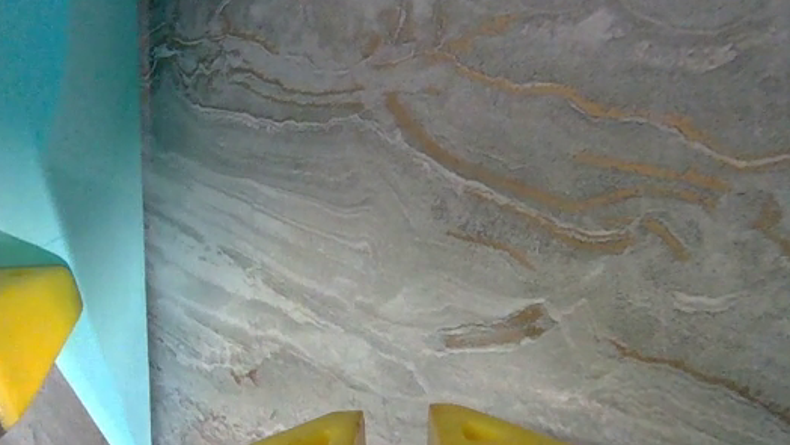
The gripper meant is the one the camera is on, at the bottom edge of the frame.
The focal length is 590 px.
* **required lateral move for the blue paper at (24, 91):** left
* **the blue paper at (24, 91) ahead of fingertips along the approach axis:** 0.07 m
